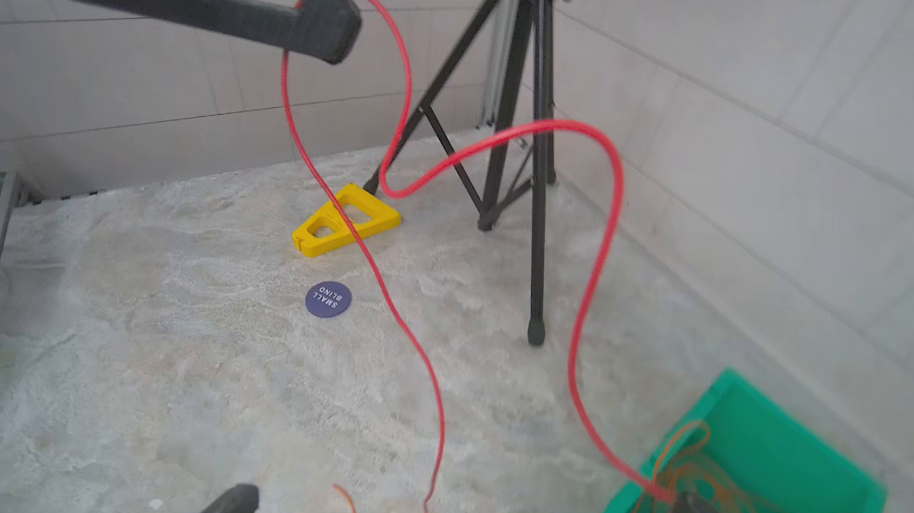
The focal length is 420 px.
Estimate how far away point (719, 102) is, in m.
0.481
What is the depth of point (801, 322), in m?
0.462
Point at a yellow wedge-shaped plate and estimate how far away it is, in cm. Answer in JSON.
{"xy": [385, 219], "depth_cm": 56.3}
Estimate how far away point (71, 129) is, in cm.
57.4
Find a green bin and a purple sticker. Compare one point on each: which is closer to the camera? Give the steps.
Green bin: at (777, 460), depth ~ 34.6 cm
Purple sticker: at (326, 299), depth ~ 47.4 cm
Compare the depths: 34.6 < 47.4
Answer: green bin
